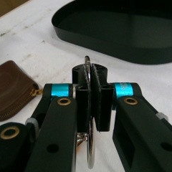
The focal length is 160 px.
[request] Point (1,7): less than 70cm from camera?
[reply] no
[request] What is the distance between the camera and point (78,157)? Answer in a sentence.
[reply] Seen from the camera, point (78,157) lies at a depth of 16.5cm.
[request] Is the gap between the camera and point (146,45) smaller than 60cm?
[reply] yes
